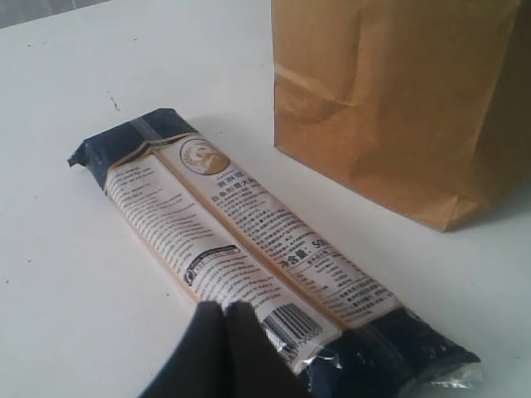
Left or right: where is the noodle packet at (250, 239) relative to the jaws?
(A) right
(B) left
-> (A) right
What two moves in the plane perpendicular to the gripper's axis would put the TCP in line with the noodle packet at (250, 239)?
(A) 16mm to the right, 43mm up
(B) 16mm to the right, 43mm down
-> (B) 16mm to the right, 43mm down
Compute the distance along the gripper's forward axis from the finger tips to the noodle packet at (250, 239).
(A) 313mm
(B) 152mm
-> (B) 152mm
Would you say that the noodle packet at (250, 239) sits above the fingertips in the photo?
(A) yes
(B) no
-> (A) yes
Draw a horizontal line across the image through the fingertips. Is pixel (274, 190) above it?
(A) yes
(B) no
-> (A) yes
